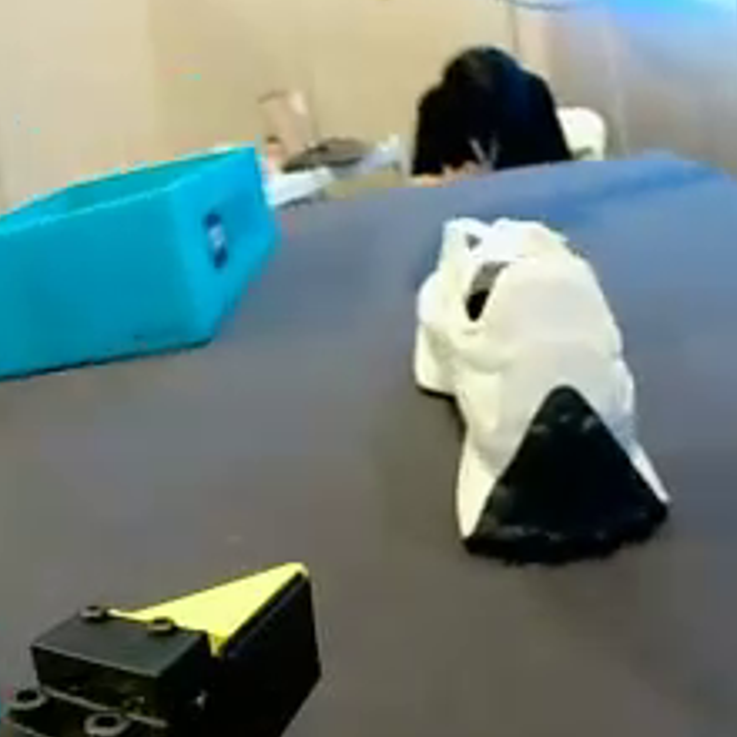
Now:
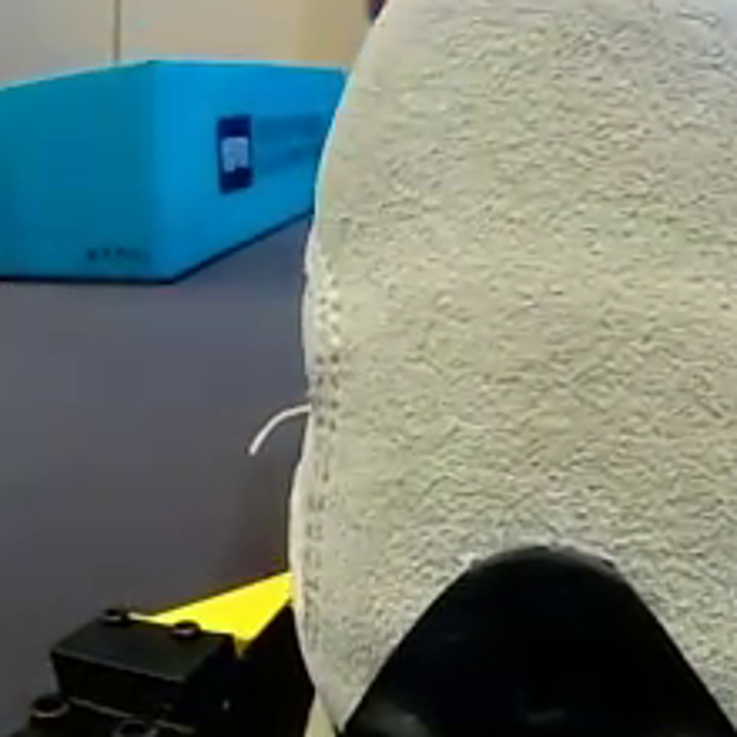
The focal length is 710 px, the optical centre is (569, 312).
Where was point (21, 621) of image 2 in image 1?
[295, 526]
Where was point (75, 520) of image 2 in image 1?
[282, 481]
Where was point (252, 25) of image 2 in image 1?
[109, 81]
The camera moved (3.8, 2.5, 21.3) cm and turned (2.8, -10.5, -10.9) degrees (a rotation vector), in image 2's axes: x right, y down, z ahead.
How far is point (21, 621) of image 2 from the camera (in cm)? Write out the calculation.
In image 1: (295, 526)
Lens distortion: too large to triangulate
Depth by eye: about 11.9 cm
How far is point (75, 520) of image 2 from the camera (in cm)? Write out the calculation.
In image 1: (282, 481)
Lens distortion: too large to triangulate
Depth by eye: about 16.1 cm
